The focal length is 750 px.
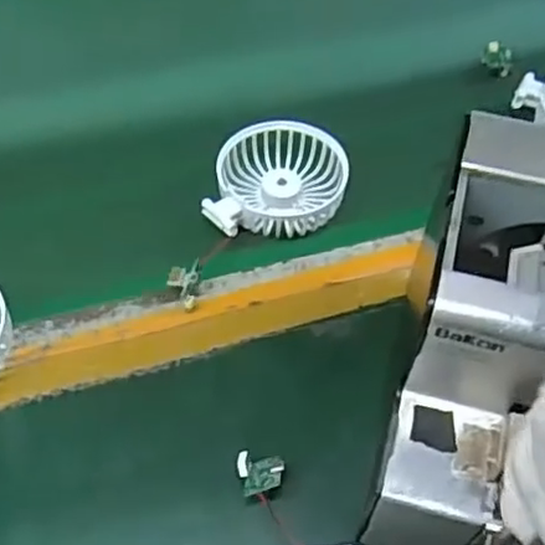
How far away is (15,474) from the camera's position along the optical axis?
1.346 feet

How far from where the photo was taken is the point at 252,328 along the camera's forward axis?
1.525 feet

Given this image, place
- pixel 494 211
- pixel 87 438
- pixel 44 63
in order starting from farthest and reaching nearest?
1. pixel 44 63
2. pixel 87 438
3. pixel 494 211

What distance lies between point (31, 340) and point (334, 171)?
0.232 metres

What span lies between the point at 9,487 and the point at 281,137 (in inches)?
11.48

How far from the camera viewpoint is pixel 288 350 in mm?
459

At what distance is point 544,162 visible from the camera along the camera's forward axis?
352mm

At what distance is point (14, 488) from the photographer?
407 mm

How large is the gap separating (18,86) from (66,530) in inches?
19.26

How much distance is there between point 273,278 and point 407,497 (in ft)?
0.645

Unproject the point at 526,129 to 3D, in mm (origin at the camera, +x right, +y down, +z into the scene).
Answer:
(119, -67, 363)

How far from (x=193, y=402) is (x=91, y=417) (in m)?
0.060

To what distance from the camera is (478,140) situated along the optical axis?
358 millimetres

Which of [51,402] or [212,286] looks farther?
[212,286]

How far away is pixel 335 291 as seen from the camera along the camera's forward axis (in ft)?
1.576

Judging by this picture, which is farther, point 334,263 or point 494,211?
point 334,263

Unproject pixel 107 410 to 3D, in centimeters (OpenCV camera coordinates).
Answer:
(-9.6, 8.0, 43.1)

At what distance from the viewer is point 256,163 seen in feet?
1.733

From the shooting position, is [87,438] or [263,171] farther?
[263,171]

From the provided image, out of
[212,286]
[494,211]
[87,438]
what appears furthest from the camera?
[212,286]

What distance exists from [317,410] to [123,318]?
0.135 meters

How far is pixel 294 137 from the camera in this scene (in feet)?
1.751

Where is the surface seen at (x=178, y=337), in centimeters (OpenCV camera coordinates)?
(-5.8, 4.0, 45.9)
